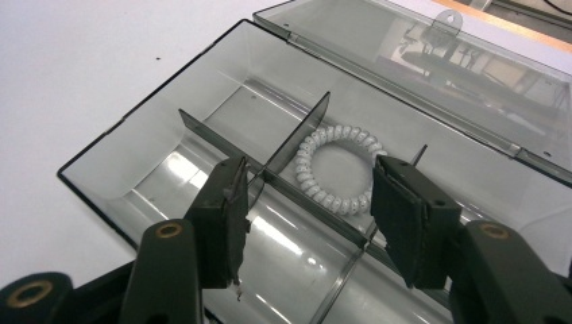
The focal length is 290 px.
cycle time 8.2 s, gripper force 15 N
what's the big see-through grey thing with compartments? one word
Box
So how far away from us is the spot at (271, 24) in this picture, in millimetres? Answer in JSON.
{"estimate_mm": 164}
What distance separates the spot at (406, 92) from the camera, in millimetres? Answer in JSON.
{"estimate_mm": 140}
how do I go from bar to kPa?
Multiply the bar value by 100 to get kPa.
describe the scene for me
A clear, smoky grey compartment box sits open on a white surface, with its lid folded back toward the upper right. A pale spiral ring lies in one of its compartments. Two black gripper fingers reach in from the bottom of the view.
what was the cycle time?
8.2 s
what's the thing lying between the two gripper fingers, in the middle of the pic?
A coiled hair tie
